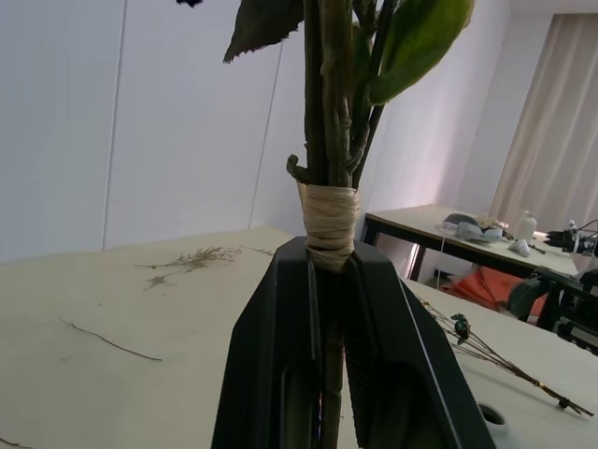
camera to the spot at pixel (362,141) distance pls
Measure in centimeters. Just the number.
8.2
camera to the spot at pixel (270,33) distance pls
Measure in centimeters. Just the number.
8.9
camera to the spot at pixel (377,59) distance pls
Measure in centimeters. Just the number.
7.9
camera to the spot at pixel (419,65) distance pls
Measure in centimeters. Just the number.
8.0
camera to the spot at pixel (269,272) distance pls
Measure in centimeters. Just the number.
7.4
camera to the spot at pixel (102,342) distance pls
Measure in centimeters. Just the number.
41.4
